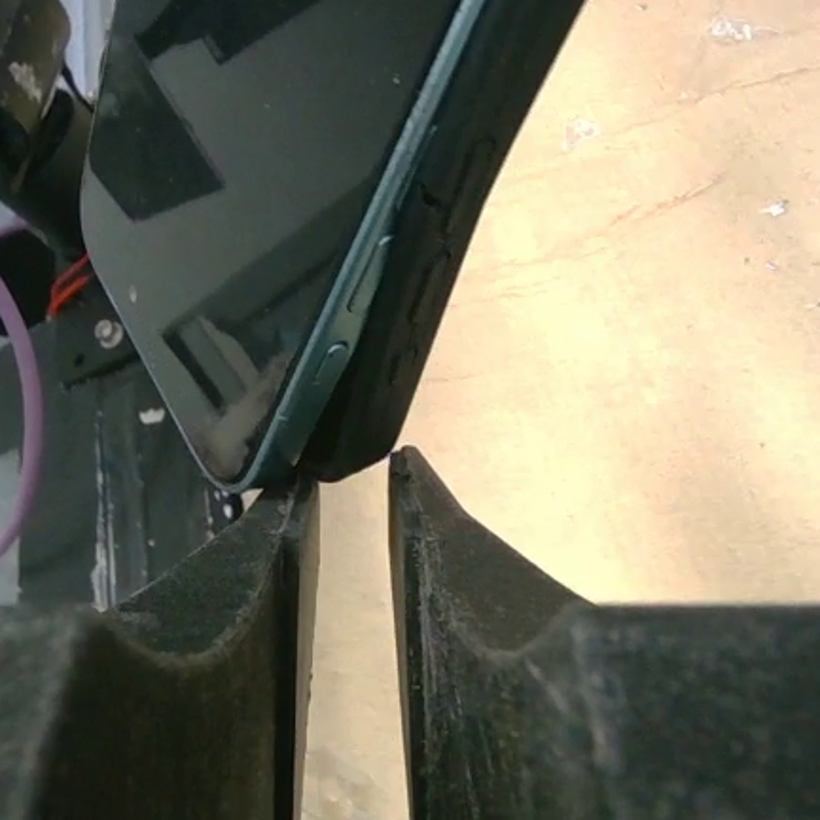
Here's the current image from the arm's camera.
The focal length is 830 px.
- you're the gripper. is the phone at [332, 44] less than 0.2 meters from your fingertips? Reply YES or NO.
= YES.
